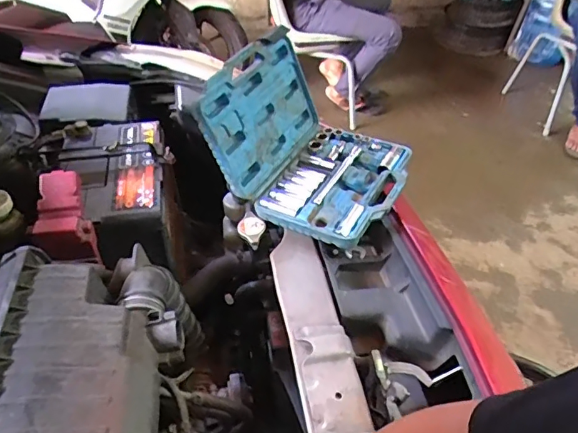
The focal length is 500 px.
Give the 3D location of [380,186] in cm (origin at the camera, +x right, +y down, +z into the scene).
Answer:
(14.2, -4.7, 77.5)

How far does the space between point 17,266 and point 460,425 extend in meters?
0.483

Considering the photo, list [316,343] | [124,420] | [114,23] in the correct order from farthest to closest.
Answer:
[114,23] > [316,343] > [124,420]

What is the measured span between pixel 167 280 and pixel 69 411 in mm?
219

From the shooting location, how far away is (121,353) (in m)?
0.510

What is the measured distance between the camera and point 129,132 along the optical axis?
83.2 centimetres

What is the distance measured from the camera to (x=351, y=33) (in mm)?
1950

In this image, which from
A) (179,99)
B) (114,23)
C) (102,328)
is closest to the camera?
(102,328)

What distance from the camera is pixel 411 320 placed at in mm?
658

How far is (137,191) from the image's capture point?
727 millimetres

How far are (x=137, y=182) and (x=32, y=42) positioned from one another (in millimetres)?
458

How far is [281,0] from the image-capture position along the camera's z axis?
1.790 metres

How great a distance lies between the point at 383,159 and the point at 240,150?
245mm

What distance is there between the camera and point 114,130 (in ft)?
2.760

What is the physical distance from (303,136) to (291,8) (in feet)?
4.128

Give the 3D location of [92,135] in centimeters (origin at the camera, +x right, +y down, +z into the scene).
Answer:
(-32.6, -13.5, 82.5)

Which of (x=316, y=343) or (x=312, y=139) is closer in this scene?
(x=316, y=343)

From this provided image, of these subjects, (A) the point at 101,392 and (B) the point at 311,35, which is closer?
(A) the point at 101,392

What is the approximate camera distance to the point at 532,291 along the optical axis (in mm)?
1650

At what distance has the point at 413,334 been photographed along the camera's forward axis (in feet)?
2.133

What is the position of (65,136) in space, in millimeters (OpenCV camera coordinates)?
(-375, -135, 830)

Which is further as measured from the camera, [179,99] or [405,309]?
[179,99]

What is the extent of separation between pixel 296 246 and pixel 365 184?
0.149 m
